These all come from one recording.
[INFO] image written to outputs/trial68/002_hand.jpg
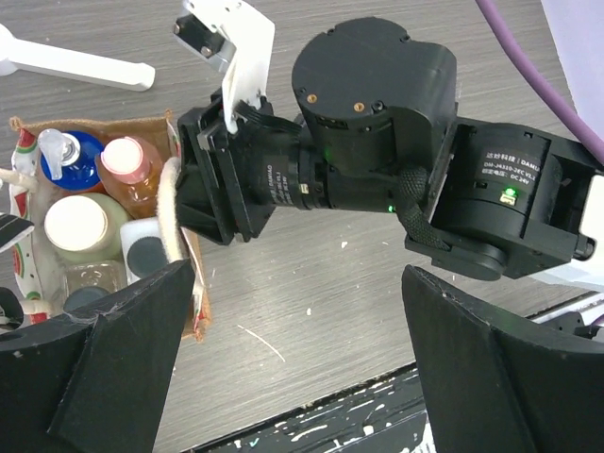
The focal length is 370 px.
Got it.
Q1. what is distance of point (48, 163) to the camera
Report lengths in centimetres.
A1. 29.7

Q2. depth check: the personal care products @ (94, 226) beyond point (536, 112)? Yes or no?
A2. no

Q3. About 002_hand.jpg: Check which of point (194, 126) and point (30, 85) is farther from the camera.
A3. point (30, 85)

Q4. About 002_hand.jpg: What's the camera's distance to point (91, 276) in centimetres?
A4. 30.2

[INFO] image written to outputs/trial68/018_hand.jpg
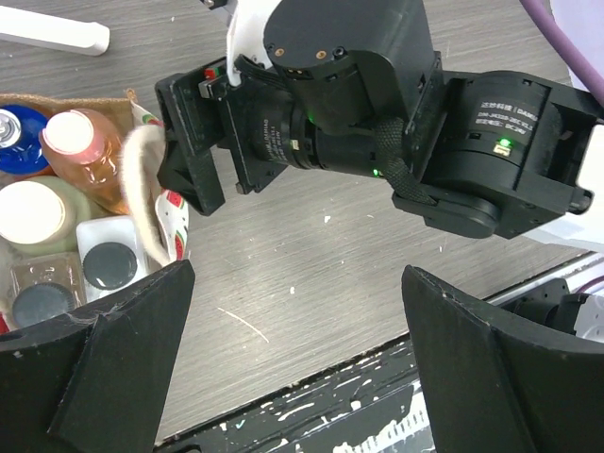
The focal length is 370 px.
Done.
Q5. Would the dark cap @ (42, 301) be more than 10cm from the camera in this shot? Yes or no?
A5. yes

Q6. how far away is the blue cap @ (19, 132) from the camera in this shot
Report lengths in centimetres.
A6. 27.4

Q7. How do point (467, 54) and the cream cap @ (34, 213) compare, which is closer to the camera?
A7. cream cap @ (34, 213)

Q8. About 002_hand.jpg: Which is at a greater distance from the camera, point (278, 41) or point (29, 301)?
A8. point (278, 41)

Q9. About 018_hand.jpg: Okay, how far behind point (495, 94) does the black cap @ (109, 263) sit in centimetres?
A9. 8.6

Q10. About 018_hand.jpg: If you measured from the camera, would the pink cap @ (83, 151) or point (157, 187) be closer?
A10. pink cap @ (83, 151)

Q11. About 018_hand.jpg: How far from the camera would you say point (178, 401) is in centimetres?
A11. 44.2

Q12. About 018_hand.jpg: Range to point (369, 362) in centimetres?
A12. 51.2

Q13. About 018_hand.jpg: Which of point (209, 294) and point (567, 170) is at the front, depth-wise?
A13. point (567, 170)

